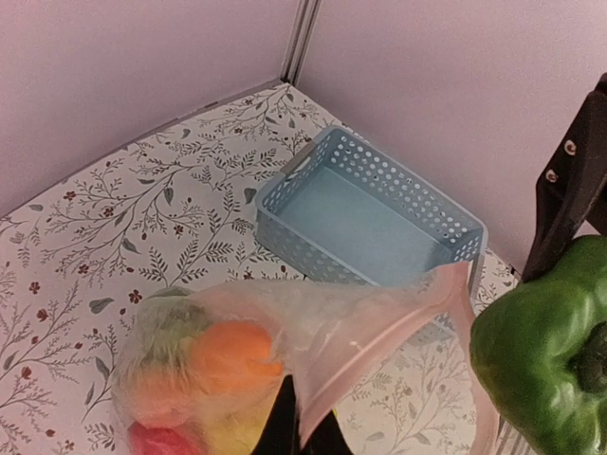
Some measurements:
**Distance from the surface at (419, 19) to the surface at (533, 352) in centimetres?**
about 57.1cm

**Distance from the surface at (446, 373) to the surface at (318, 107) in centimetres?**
about 54.1cm

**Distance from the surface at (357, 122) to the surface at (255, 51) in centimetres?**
about 26.2cm

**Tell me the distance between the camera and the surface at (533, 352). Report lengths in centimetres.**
about 6.8cm

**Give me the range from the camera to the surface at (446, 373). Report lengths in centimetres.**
about 38.2cm

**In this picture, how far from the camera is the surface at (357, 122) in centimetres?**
about 67.2cm

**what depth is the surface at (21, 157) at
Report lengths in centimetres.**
about 32.6cm

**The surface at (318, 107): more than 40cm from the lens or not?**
yes

